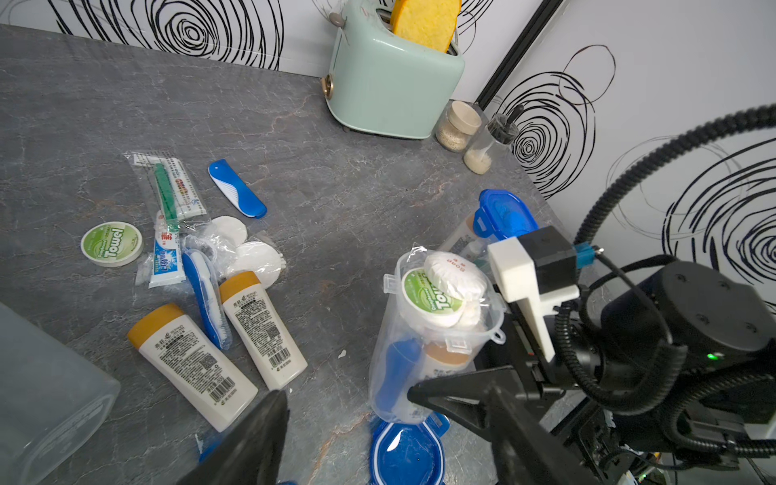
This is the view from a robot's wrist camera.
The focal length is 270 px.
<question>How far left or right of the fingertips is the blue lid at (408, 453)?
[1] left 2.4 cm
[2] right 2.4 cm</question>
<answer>[2] right 2.4 cm</answer>
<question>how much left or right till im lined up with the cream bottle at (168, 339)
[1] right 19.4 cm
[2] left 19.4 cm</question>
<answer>[2] left 19.4 cm</answer>
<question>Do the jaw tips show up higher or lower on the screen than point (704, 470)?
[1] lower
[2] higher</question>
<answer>[2] higher</answer>
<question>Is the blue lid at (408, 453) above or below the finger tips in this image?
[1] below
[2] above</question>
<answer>[1] below</answer>
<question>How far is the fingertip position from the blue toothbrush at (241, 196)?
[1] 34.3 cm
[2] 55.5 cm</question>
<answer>[1] 34.3 cm</answer>
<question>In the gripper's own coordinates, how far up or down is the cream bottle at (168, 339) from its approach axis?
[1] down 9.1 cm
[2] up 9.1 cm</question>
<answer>[1] down 9.1 cm</answer>
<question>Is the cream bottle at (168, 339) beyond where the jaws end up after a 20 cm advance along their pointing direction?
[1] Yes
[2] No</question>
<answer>[2] No</answer>
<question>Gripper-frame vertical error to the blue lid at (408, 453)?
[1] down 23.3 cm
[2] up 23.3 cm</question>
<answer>[1] down 23.3 cm</answer>
